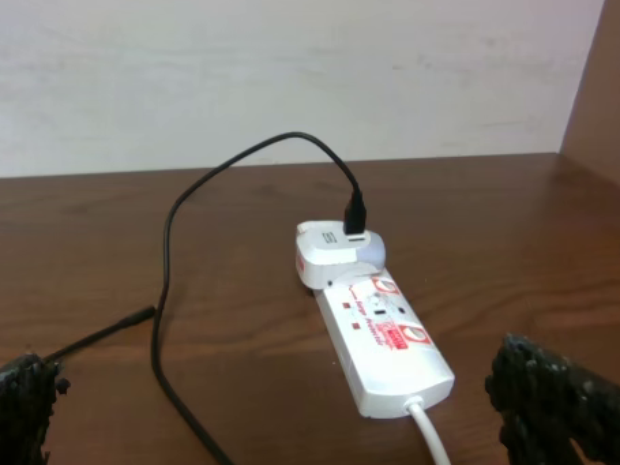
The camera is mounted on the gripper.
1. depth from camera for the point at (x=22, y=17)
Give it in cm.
46.2 cm
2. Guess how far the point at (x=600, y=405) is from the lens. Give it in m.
0.073 m
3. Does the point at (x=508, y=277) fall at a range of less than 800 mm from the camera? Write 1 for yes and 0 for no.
1
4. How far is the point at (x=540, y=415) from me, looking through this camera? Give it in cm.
8.5 cm
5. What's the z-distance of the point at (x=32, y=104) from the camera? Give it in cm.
50.8 cm
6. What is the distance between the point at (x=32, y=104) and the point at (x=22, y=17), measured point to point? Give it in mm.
100 mm
